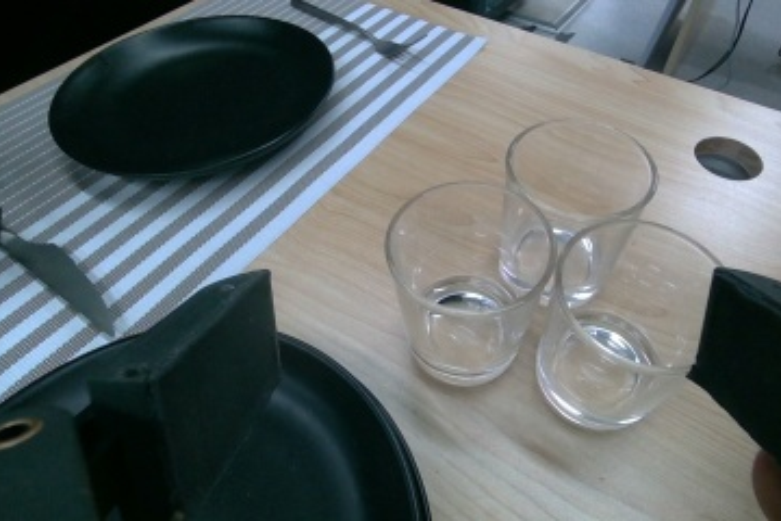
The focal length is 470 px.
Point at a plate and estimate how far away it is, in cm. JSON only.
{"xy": [200, 92], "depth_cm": 39.6}
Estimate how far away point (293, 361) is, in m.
0.23
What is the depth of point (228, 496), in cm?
21.2
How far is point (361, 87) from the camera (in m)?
0.41
